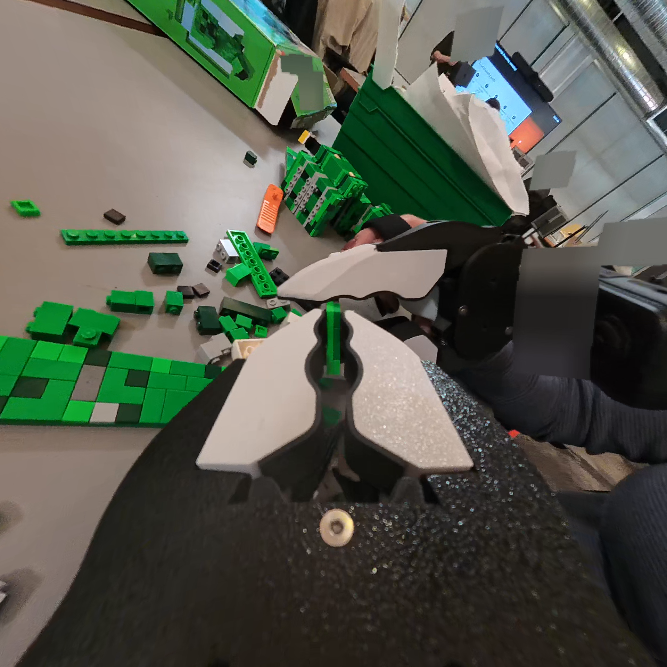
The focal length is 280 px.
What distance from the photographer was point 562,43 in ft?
13.414

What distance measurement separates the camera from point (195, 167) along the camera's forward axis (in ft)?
0.811

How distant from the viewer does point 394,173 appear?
0.423 meters

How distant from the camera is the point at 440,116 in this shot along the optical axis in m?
0.360

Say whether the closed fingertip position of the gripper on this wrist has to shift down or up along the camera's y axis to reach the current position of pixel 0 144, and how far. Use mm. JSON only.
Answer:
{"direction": "up", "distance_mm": 96}

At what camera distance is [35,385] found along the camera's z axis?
0.106 metres

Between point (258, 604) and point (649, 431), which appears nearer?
point (258, 604)

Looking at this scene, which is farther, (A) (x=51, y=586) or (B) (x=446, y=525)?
(A) (x=51, y=586)

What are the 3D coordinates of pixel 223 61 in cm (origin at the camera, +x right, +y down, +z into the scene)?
(-14.0, -34.7, 35.7)

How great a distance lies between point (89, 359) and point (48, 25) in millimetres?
322

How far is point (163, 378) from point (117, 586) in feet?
0.340

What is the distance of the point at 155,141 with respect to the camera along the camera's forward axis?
0.234 metres

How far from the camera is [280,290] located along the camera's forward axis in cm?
14.5

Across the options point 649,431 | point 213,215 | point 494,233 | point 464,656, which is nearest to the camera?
point 464,656

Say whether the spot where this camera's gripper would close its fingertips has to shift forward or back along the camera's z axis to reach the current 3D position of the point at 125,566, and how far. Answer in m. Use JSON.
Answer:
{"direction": "back", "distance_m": 0.096}

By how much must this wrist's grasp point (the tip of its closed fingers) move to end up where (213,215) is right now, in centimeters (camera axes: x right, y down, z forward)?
(-9.7, -8.6, 8.2)

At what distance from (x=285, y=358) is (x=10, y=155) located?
0.204m

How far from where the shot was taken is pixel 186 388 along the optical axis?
0.137m

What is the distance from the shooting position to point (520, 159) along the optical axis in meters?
2.472

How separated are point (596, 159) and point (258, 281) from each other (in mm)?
6778

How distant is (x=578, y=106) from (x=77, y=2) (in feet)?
21.627

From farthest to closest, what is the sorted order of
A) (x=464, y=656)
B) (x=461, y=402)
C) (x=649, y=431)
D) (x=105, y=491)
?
(x=649, y=431) > (x=105, y=491) > (x=461, y=402) > (x=464, y=656)

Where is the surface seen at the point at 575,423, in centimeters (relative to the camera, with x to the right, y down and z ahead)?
(25.5, 9.5, 29.5)

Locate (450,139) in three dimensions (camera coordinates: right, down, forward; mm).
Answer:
(157, -260, 375)

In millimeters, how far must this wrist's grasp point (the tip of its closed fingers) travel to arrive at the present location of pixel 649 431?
346

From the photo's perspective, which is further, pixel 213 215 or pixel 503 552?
pixel 213 215

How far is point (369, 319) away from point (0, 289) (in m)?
0.235
